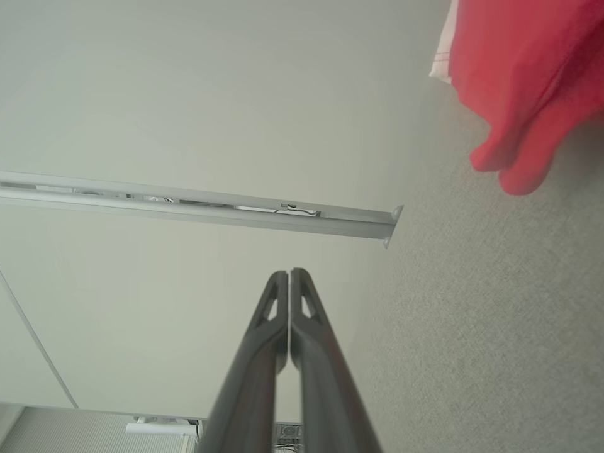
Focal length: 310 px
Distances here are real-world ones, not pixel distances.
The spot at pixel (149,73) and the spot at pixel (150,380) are 0.982 m apart.
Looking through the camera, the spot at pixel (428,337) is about 0.263 m away.
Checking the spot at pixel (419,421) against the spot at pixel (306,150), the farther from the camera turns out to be the spot at pixel (306,150).
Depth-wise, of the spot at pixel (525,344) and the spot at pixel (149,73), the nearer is the spot at pixel (525,344).
